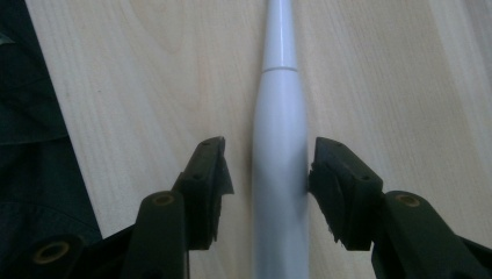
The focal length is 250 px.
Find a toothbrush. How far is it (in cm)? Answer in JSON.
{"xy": [281, 241], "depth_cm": 9.0}
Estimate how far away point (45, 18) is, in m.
0.126
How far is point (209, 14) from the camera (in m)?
0.126
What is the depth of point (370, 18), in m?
0.126
